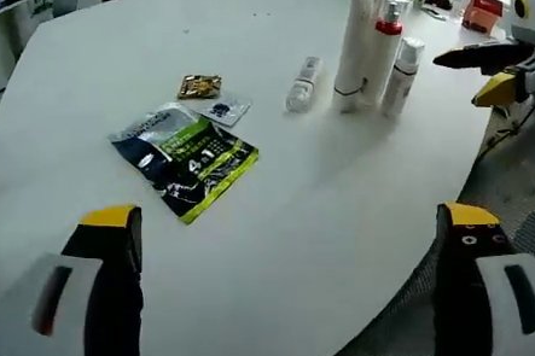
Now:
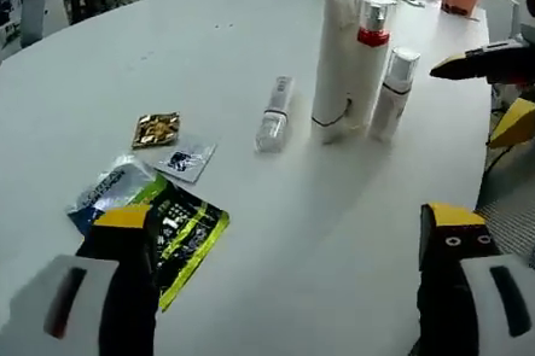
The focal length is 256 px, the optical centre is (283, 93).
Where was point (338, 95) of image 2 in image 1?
[357, 73]
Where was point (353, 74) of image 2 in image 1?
[370, 55]
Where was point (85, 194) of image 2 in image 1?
[130, 128]
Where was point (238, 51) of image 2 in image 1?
[273, 36]
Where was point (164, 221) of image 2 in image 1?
[203, 152]
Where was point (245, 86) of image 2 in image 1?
[279, 63]
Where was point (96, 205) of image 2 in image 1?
[140, 137]
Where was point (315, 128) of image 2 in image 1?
[336, 98]
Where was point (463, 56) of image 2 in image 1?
[461, 48]
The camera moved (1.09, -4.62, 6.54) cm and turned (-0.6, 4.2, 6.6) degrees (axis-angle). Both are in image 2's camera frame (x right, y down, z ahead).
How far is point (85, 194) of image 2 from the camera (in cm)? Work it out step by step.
In image 1: (130, 128)
Lens distortion: too large to triangulate
Depth ≈ 20.8 cm
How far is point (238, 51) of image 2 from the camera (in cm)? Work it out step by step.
In image 1: (273, 36)
Lens distortion: small
Without the rotation = (273, 36) rotated by (0.6, -4.2, -6.6) degrees = (247, 35)
Disparity in y = 35 − 51 = -16 px
Pixels from centre = 35 − 93 = -58 px
Depth = (focal length × move down − pixels from centre × move ahead) / disparity = (256 × (-4.62) − (-58) × 6.54) / (-16) = (-1182.72 − (-379.32)) / (-16) = -803.4 / (-16) = 50.2 cm
